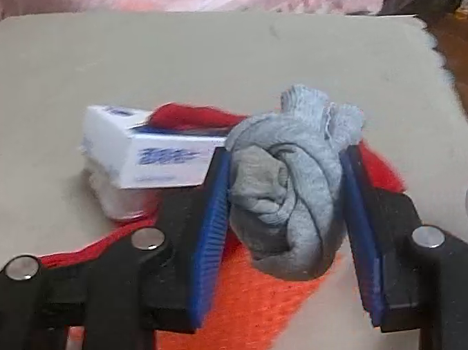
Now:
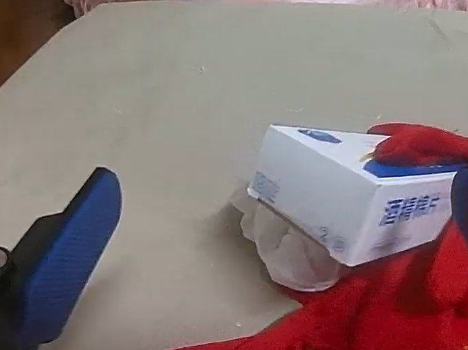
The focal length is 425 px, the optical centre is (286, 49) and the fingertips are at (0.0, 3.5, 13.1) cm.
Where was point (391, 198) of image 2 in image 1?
[144, 147]
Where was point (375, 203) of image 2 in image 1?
[132, 149]
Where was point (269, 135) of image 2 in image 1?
[86, 112]
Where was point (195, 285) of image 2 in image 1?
[60, 221]
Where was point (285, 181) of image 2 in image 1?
[93, 140]
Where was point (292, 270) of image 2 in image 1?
[113, 205]
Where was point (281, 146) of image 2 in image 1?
[91, 119]
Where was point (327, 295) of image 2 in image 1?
[133, 221]
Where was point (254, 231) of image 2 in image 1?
[97, 184]
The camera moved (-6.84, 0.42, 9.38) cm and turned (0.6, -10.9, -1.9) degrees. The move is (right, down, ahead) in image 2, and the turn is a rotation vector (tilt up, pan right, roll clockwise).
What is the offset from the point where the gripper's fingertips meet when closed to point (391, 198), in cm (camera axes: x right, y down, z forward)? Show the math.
Match in image 1: (144, 147)
Lens distortion: too large to triangulate
Depth by eye ≈ 12.8 cm
Right of the camera ≈ 3.4 cm
Down from the camera ≈ 4.8 cm
Offset = (right, down, depth) − fingertips = (3.4, 4.8, 12.8) − (0.0, 3.5, 13.1) = (3.4, 1.3, -0.3) cm
Would closing now pinch that exact spot? maybe
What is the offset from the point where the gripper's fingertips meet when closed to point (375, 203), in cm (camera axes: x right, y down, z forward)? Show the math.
Match in image 1: (132, 149)
Lens distortion: too large to triangulate
Depth by eye ≈ 12.5 cm
Right of the camera ≈ 2.8 cm
Down from the camera ≈ 4.8 cm
Offset = (right, down, depth) − fingertips = (2.8, 4.8, 12.5) − (0.0, 3.5, 13.1) = (2.8, 1.3, -0.6) cm
Would closing now pinch that exact spot? maybe
